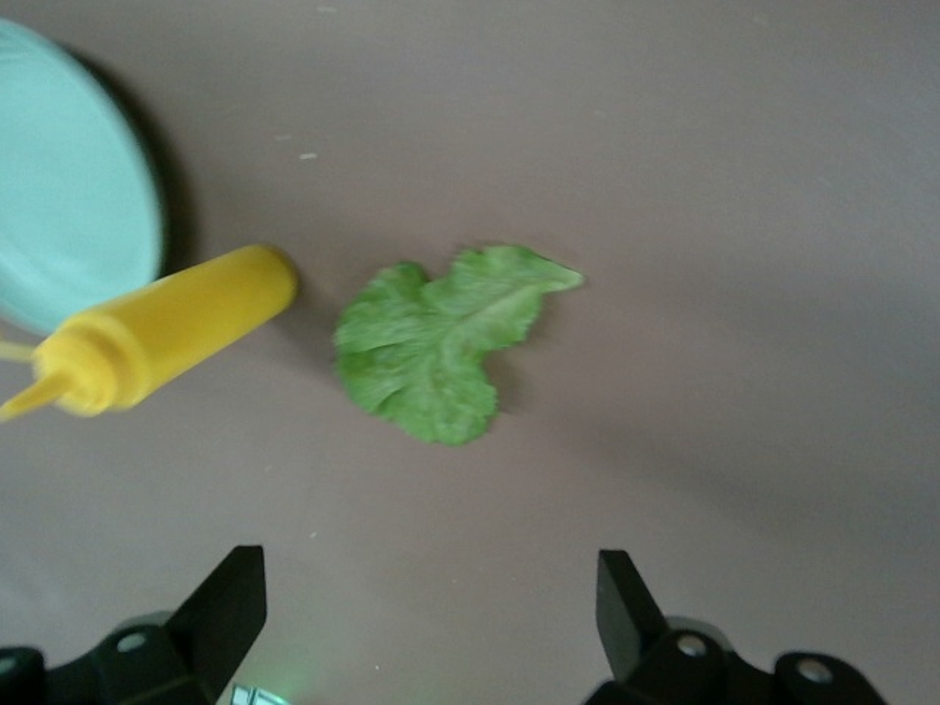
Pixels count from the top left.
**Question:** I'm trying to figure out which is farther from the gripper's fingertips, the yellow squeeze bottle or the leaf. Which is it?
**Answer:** the leaf

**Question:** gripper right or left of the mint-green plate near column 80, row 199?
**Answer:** right

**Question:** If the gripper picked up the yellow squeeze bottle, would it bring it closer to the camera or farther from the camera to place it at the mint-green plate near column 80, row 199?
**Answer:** farther

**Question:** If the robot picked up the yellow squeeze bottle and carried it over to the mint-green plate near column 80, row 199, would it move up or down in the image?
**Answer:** up

